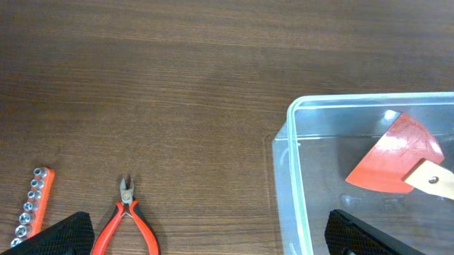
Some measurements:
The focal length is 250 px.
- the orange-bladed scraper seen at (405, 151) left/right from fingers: Right 21.9 cm
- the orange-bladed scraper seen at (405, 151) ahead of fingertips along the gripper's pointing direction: 17.0 cm
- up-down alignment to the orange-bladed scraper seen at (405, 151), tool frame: Down 6.3 cm
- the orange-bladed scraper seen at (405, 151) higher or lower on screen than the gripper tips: Higher
